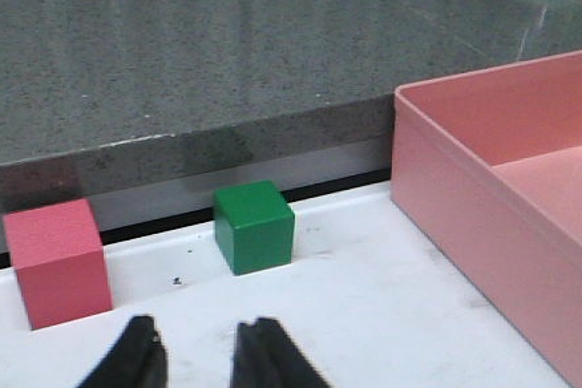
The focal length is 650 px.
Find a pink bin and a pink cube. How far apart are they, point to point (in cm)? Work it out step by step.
Pink bin: pixel (514, 162), depth ≈ 61.3 cm
Pink cube: pixel (53, 239), depth ≈ 44.3 cm
Difference across the image ≈ 39.7 cm
Depth difference = 61.3 − 44.3 = 17.0 cm
Straight-line distance = √(difference across the image² + depth difference²) = √(39.7² + 17.0²) = 43.2 cm
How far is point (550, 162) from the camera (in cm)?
61.6
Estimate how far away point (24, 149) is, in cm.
46.8
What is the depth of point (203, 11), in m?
0.673
